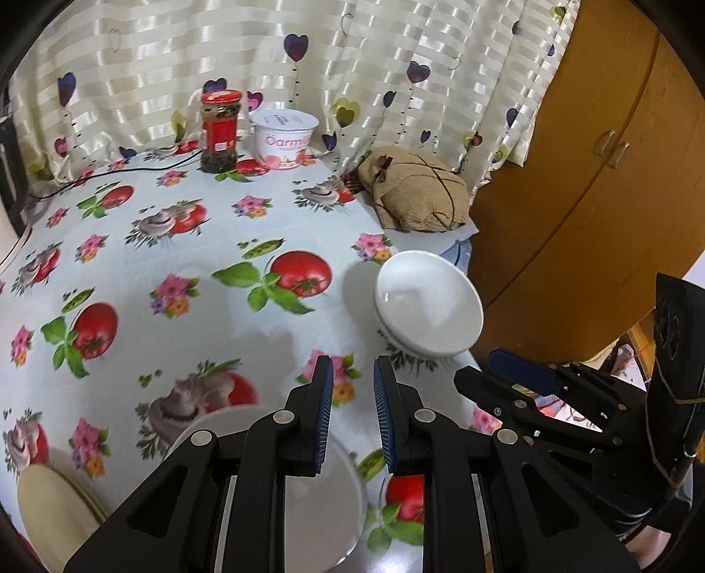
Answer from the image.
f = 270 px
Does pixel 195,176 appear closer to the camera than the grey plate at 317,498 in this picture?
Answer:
No
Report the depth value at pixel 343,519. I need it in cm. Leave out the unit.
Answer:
16.0
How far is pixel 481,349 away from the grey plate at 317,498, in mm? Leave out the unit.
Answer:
1040
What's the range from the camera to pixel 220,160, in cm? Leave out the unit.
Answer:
35.9
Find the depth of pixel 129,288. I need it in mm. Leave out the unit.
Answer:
221
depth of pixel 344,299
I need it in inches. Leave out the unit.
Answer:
11.3
